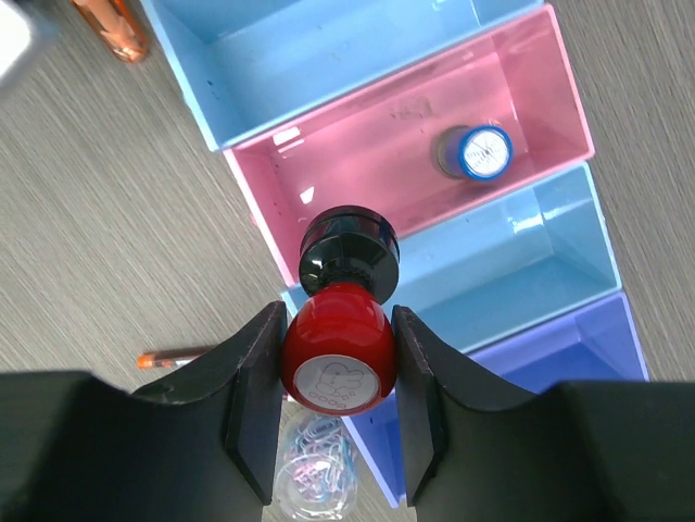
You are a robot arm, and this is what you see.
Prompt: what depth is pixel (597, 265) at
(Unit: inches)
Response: I'd estimate 9 in.

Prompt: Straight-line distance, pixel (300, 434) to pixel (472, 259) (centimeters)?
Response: roughly 17 cm

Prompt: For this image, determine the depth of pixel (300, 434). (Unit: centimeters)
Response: It's roughly 30 cm from the lens.

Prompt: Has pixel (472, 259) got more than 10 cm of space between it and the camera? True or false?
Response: true

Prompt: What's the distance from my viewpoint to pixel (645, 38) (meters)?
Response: The depth is 0.26 m.

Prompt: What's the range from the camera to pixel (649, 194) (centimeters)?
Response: Roughly 29 cm.

